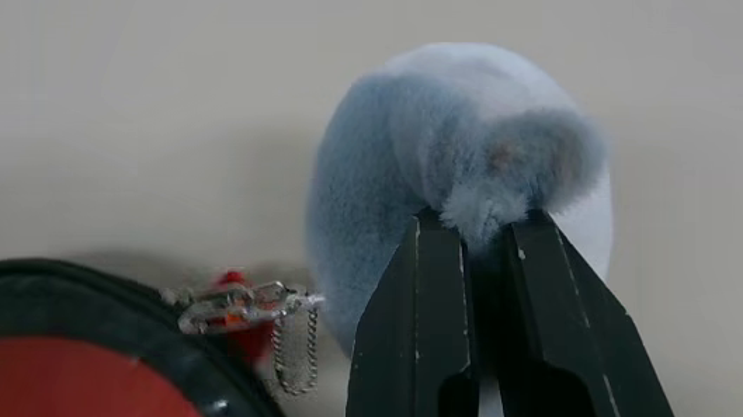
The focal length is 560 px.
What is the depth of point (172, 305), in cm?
15.5
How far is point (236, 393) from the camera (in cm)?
14.6
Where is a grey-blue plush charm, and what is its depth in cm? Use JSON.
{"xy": [461, 129], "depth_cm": 8.5}
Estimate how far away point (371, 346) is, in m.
0.06
